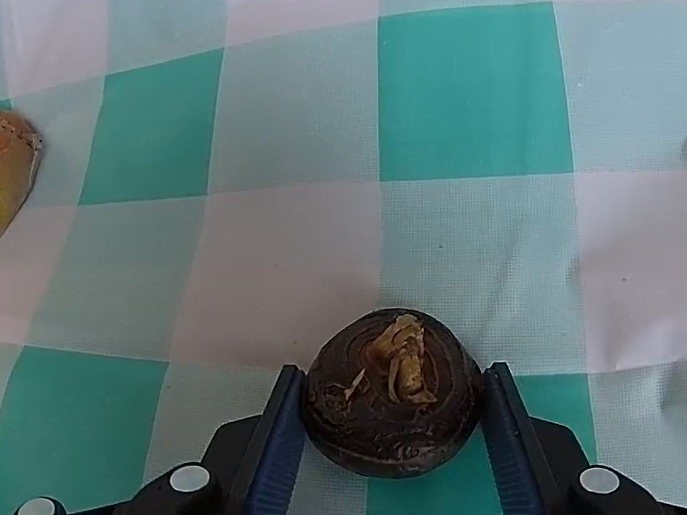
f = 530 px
Check whether the dark fruit measures more than 1.5 centimetres from side to side. Yes
Can you estimate how far the checked cloth at column 477, row 97 is from the dark fruit at column 393, row 392? 9.2 centimetres
Which of the two, the checked cloth or the dark fruit, is further from the camera? The checked cloth
